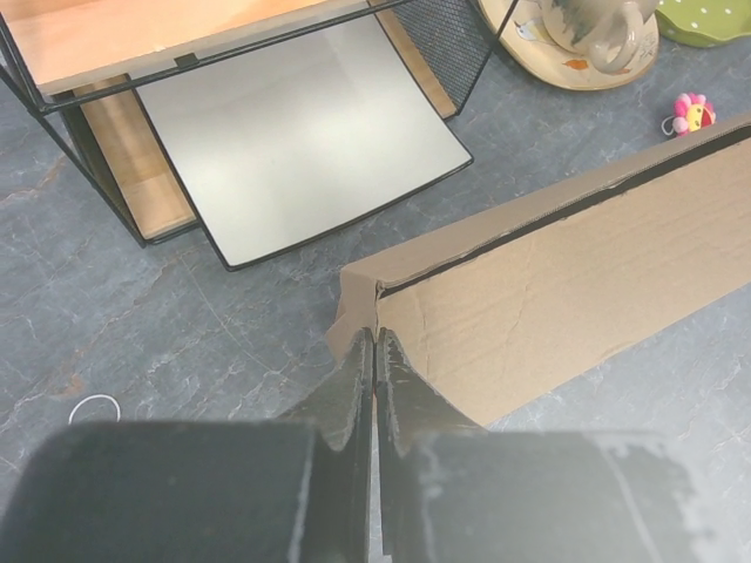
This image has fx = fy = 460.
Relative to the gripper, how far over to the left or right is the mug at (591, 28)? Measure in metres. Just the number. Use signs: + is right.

+0.195

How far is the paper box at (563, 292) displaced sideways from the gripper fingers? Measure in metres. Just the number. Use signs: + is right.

+0.072

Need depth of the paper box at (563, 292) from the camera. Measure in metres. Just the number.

0.178

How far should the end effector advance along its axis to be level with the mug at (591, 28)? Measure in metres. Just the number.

0.366

